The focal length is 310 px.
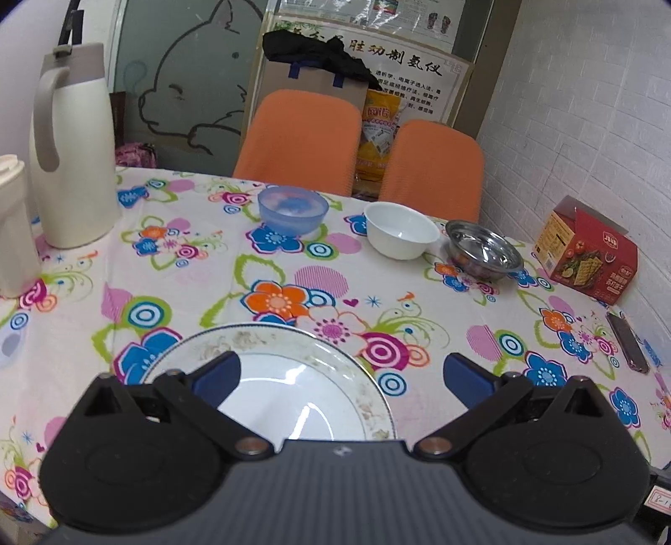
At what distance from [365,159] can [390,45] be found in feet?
1.867

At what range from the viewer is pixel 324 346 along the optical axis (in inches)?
9.59

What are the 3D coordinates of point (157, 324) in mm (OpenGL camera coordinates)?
(-181, -43, -259)

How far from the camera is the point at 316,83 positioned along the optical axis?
104.7 centimetres

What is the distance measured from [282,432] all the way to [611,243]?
27.36 inches

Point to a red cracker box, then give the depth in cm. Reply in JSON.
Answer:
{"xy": [585, 251], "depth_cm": 49.5}

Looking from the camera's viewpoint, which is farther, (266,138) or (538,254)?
(266,138)

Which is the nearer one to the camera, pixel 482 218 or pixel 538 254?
pixel 538 254

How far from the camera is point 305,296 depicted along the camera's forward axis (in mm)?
346

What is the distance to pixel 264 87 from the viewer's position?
1048 mm

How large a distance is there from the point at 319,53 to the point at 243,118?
51.6 centimetres

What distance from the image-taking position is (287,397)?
23.0cm

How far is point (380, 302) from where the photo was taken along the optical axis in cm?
36.8

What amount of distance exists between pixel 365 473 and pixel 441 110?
5.154 ft

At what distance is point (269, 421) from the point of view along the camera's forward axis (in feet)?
0.703

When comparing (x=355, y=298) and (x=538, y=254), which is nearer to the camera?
(x=355, y=298)

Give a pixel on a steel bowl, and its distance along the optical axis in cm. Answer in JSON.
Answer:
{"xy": [484, 250], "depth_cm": 50.6}

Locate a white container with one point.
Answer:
(15,226)

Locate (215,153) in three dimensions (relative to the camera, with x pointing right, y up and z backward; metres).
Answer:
(-0.673, 0.647, -1.414)

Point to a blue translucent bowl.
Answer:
[293,209]

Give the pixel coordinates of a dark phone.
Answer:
(627, 342)

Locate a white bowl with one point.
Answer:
(400, 229)

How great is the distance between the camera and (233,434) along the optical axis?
0.062 m
